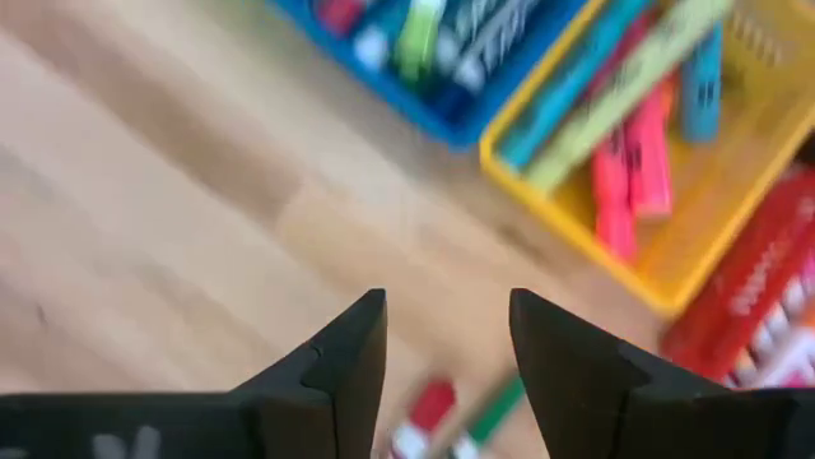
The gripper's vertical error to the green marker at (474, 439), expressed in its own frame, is 4.8 inches down.
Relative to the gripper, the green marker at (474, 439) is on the right.
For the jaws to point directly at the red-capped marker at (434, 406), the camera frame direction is down.
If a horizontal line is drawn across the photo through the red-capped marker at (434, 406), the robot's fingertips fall above it.
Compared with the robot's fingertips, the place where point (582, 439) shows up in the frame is lower.
